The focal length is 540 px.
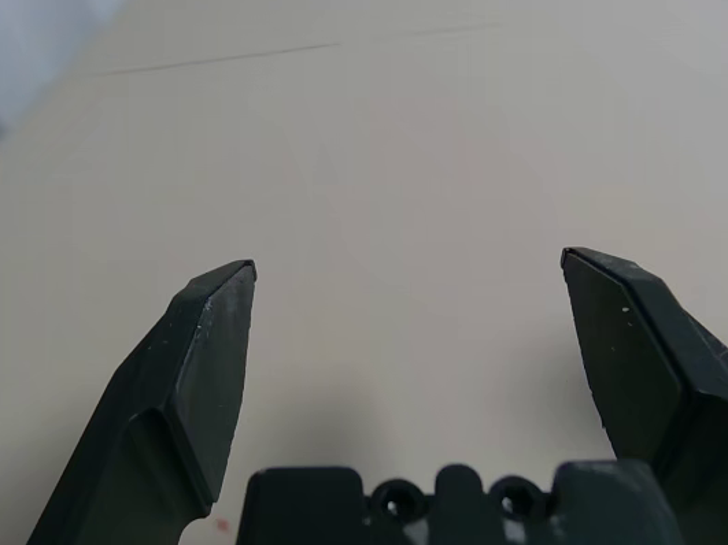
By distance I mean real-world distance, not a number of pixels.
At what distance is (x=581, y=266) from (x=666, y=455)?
42mm

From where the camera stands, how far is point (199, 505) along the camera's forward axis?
0.090 meters

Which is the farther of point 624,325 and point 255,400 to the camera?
point 255,400

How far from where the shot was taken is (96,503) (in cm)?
6.7

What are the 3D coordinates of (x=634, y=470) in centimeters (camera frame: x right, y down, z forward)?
(3.2, 2.4, 6.4)

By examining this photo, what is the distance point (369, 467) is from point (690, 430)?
5.28 inches

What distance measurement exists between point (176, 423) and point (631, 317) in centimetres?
7.5

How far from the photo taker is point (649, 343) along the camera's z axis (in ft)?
0.281

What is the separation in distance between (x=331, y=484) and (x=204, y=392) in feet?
0.116

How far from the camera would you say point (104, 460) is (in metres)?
0.070

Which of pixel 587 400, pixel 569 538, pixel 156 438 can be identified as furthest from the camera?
pixel 587 400

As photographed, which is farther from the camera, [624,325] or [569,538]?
[624,325]

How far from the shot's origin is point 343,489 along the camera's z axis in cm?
6.3

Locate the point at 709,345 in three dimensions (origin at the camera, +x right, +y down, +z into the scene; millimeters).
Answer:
(54, 11, 83)

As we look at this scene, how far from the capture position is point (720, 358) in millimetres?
80

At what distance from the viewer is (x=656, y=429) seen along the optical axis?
0.084m

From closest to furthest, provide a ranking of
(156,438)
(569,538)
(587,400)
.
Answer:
(569,538) → (156,438) → (587,400)

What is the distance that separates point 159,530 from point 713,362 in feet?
0.282

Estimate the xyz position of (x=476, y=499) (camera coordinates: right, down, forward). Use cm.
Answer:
(1.3, 2.6, 6.2)

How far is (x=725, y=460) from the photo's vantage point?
0.242 ft

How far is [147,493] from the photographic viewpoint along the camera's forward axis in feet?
0.258

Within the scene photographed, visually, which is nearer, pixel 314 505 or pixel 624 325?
pixel 314 505
